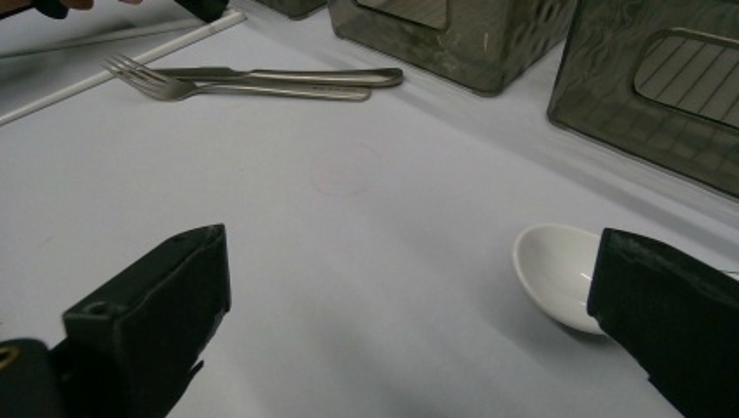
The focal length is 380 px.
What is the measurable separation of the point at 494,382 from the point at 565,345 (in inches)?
1.15

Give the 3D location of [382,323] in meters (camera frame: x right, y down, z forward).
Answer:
(0.005, 0.045, 0.148)

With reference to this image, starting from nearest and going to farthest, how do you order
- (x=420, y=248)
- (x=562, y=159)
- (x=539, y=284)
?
(x=539, y=284) → (x=420, y=248) → (x=562, y=159)

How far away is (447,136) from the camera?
0.209 metres

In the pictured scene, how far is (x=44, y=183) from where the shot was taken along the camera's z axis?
23.1 centimetres

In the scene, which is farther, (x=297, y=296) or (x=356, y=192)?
(x=356, y=192)

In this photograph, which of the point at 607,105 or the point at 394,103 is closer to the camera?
the point at 607,105

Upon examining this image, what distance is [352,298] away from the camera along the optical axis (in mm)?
156

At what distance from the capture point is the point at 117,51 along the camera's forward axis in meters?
0.332

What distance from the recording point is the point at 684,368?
0.064 meters

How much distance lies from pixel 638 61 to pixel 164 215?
234mm

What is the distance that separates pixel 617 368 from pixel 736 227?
0.084m

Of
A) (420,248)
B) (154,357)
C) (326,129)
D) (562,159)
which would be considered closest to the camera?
(154,357)

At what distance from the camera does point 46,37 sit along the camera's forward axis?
371 millimetres

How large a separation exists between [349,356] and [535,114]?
0.535 ft

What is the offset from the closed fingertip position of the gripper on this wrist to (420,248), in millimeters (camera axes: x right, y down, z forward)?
(14, 11, 55)

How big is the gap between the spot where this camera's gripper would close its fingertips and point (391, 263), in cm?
5.5

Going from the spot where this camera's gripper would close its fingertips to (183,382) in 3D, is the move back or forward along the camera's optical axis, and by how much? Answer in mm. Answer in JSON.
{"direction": "back", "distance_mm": 43}

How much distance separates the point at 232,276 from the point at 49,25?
0.410 metres

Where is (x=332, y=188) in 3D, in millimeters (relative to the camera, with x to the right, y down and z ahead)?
(-19, -10, 196)

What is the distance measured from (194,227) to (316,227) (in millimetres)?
64

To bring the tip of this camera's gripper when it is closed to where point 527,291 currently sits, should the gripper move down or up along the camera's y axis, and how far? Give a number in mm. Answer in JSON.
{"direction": "down", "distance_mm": 24}

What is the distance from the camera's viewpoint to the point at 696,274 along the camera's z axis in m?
0.063

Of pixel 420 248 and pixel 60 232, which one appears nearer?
pixel 420 248

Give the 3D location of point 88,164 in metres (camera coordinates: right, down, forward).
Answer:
(-0.177, -0.028, 0.236)

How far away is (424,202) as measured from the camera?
0.599 feet

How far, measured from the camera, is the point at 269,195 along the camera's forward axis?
0.652 feet
